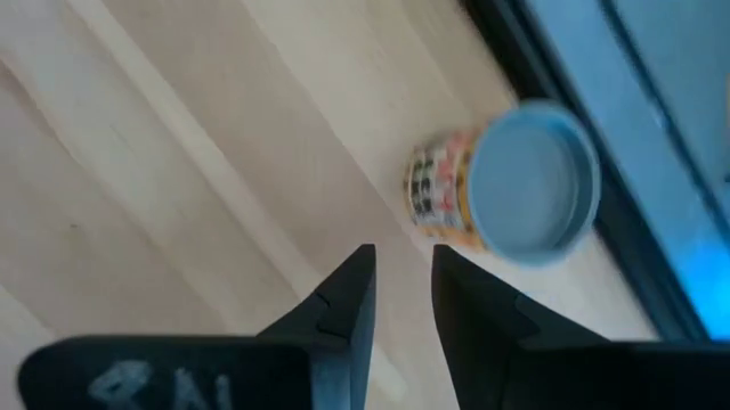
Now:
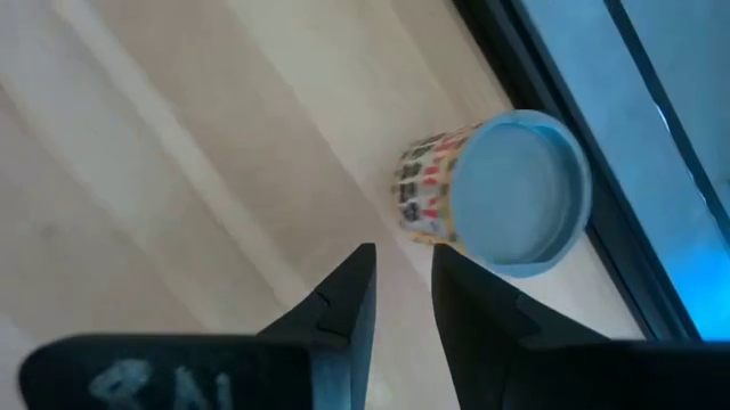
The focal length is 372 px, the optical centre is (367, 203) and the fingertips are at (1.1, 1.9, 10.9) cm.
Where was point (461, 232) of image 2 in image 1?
[476, 224]
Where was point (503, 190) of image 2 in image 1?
[516, 183]
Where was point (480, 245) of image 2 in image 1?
[496, 235]
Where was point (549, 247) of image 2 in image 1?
[563, 236]
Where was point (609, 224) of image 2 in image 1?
[616, 218]
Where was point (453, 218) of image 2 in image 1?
[468, 210]
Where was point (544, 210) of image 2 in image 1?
[556, 200]
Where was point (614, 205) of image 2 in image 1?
[620, 198]
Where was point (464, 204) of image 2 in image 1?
[480, 196]
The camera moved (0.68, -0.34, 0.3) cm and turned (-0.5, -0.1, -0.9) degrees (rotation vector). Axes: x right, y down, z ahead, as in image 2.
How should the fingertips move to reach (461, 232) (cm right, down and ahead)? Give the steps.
Same point in image 1: (476, 224)
Lens distortion: small
Without the rotation = (476, 224) rotated by (0.5, 0.1, 0.9) degrees = (476, 222)
Disparity in x = 476 − 461 = 15 px
Pixels from centre = 476 − 367 = 109 px
Depth = (focal length × move right − pixels from centre × move ahead) / disparity = (372 × 0.68 − 109 × 0.3) / 15 = (252.96 − 32.7) / 15 = 220.26 / 15 = 14.7 cm
Right of the camera = (x − centre x) × depth / focal length = (461 − 367) × 14.7 / 372 = 3.7 cm
Down from the camera = (y − centre y) × depth / focal length = (232 − 203) × 14.7 / 372 = 1.1 cm
Offset = (right, down, depth) − fingertips = (3.7, 1.1, 14.7) − (1.1, 1.9, 10.9) = (2.6, -0.8, 3.8) cm
Would closing now pinch that exact spot? no
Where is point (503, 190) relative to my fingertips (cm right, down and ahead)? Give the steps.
Same point in image 1: (516, 183)
Lens distortion: small
Without the rotation = (516, 183) rotated by (0.5, 0.1, 0.9) degrees = (517, 182)
Disparity in x = 517 − 503 = 14 px
Pixels from centre = 517 − 367 = 150 px
Depth = (focal length × move right − pixels from centre × move ahead) / disparity = (372 × 0.68 − 150 × 0.3) / 14 = (252.96 − 45) / 14 = 207.96 / 14 = 14.9 cm
Right of the camera = (x − centre x) × depth / focal length = (503 − 367) × 14.9 / 372 = 5.4 cm
Down from the camera = (y − centre y) × depth / focal length = (190 − 203) × 14.9 / 372 = -0.5 cm
Offset = (right, down, depth) − fingertips = (5.4, -0.5, 14.9) − (1.1, 1.9, 10.9) = (4.3, -2.4, 4.0) cm
Would closing now pinch that exact spot? no
